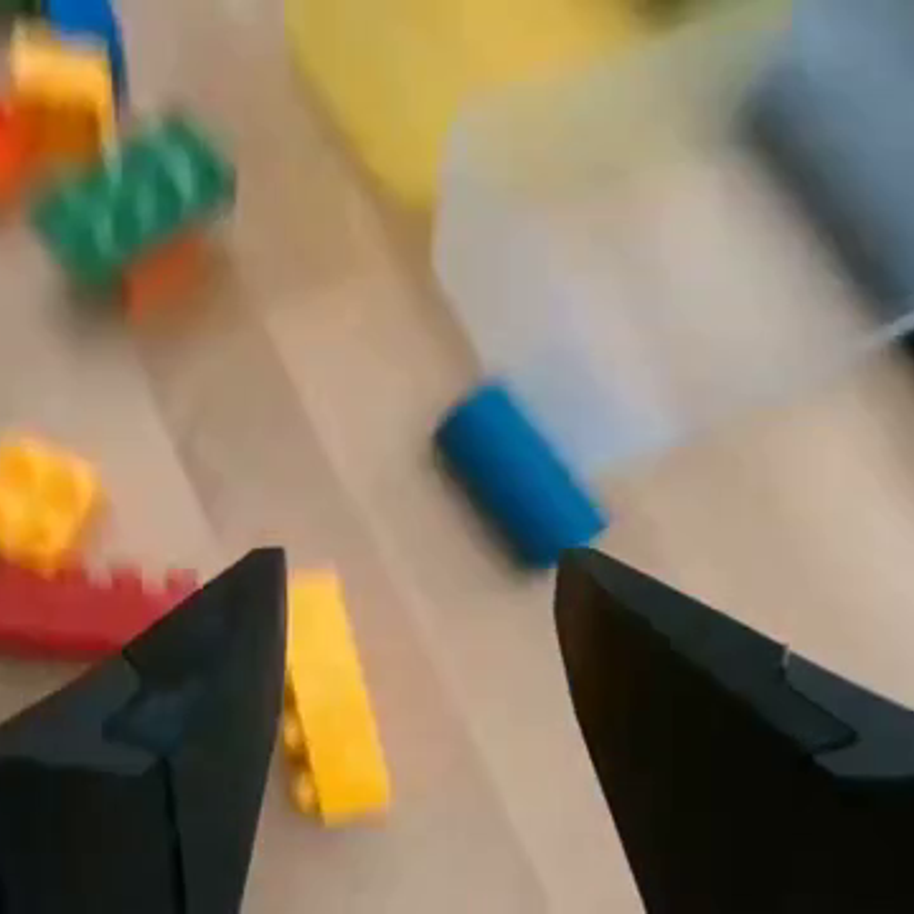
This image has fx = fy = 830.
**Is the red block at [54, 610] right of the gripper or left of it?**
left

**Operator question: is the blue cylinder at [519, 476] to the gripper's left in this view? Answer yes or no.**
No

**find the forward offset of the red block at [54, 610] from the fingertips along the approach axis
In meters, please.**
0.099

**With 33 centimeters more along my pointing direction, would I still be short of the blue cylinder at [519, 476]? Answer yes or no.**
No

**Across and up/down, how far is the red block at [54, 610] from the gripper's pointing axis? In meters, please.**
left by 0.090 / down by 0.062

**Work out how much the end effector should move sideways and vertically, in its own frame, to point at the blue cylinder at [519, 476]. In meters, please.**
right by 0.045 / down by 0.043

